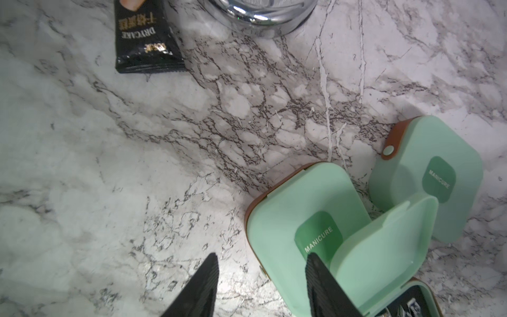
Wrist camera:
Along the tool's pointing axis, how far past the tip is the packet at <146, 40>? (in cm) Number only.
9.9
What lateral offset separates the packet at <146, 40> from the gripper's fingertips? (in cm) Number only. Use signs: + is right.
-8.7
